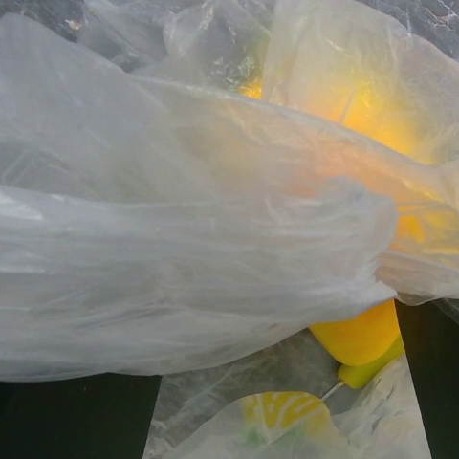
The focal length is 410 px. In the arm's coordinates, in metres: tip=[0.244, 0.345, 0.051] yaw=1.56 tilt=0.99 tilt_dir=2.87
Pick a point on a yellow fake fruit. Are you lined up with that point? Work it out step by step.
Yellow fake fruit: at (357, 335)
Where the gripper would land if it went straight down: (286, 278)
Error right in the image ≈ 0.031 m
Error up in the image ≈ -0.023 m
Image right, in the arm's axes = (cos(yaw), sin(yaw)) = (cos(1.56), sin(1.56)) = (0.011, 1.000)
Image up, in the arm's axes = (-sin(yaw), cos(yaw)) = (-1.000, 0.011)
Move = error right × image right + error up × image up = 0.031 × (0.011, 1.000) + (-0.023) × (-1.000, 0.011) = (0.023, 0.031) m
Goal = tip + move = (0.244, 0.345) + (0.023, 0.031) = (0.267, 0.376) m
Distance to move = √(0.023² + 0.031²) = 0.039 m
Lined up (within 0.02 m)? 0.039 ≥ 0.02, so no
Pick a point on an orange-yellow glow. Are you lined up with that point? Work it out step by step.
Orange-yellow glow: at (374, 125)
Where the gripper would land if it went straight down: (286, 278)
Error right in the image ≈ 0.044 m
Error up in the image ≈ 0.064 m
Image right, in the arm's axes = (cos(yaw), sin(yaw)) = (cos(1.56), sin(1.56)) = (0.011, 1.000)
Image up, in the arm's axes = (-sin(yaw), cos(yaw)) = (-1.000, 0.011)
Move = error right × image right + error up × image up = 0.044 × (0.011, 1.000) + 0.064 × (-1.000, 0.011) = (-0.064, 0.045) m
Goal = tip + move = (0.244, 0.345) + (-0.064, 0.045) = (0.180, 0.390) m
Distance to move = √((-0.064)² + 0.045²) = 0.078 m
Lined up (within 0.02 m)? 0.078 ≥ 0.02, so no
